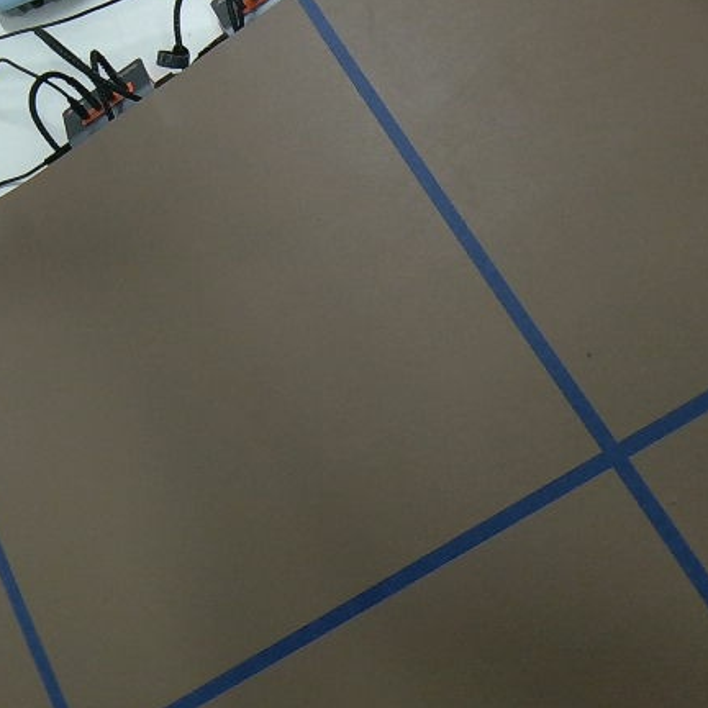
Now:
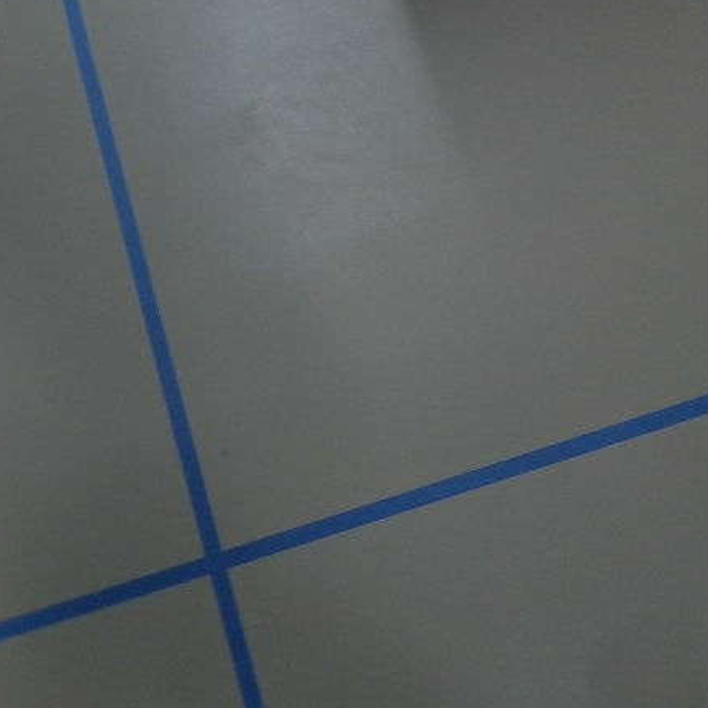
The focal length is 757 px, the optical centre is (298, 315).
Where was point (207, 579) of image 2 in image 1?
[611, 471]
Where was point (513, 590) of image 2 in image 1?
out of view
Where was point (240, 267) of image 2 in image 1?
[546, 189]
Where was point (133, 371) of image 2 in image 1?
[476, 306]
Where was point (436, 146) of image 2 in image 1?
[700, 28]
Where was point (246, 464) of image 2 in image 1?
[614, 359]
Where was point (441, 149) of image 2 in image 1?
[706, 30]
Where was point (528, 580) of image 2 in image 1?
out of view
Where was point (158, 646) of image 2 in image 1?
[583, 543]
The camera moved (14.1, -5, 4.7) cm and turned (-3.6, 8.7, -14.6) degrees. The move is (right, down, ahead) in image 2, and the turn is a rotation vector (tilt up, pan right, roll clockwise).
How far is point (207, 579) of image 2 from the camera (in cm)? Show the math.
Same point in image 1: (611, 471)
Lens distortion: small
Without the rotation = (611, 471) rotated by (3.6, -8.7, 14.6) degrees = (442, 472)
Parallax in x = 442 - 207 = 235 px
Pixels from centre = 442 - 298 = 144 px
Depth = (focal length · move right - pixels from centre · move ahead) / parallax = (757 · 14.1 - 144 · 4.7) / 235 = (10673.7 - 676.8) / 235 = 9996.9 / 235 = 42.5 cm
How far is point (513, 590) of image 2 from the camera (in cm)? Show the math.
Same point in image 1: out of view, so can't triangulate
Depth by eye ≈ 41.7 cm
